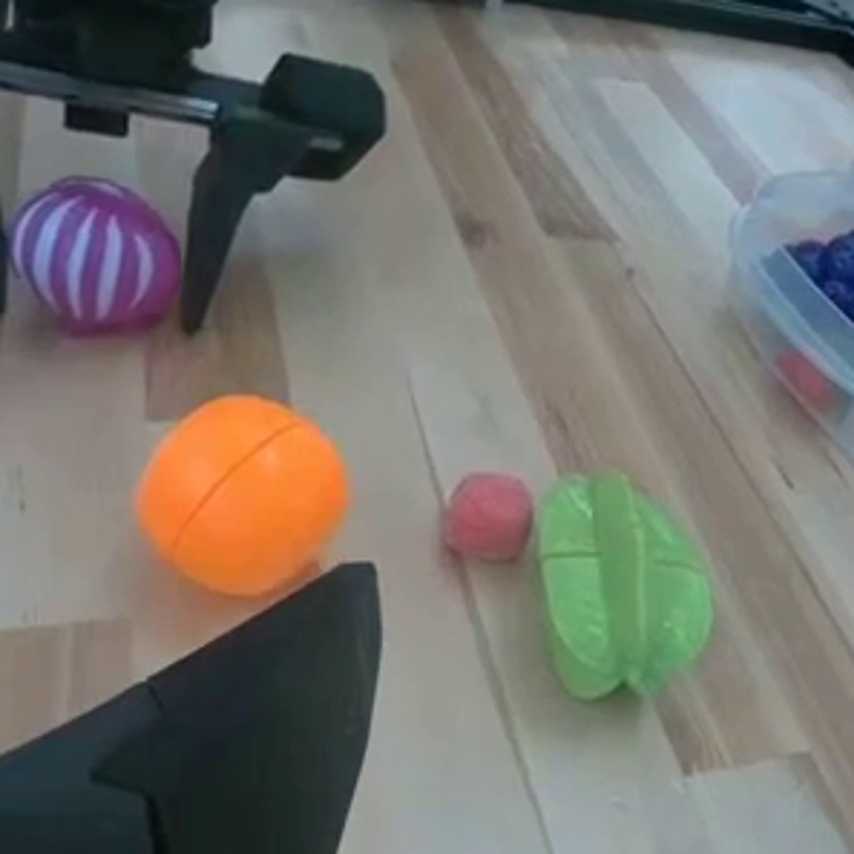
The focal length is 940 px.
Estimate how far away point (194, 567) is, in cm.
23.8
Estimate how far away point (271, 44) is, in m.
0.51
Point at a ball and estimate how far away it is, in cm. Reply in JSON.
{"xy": [96, 257], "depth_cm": 28.9}
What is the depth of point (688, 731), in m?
0.27
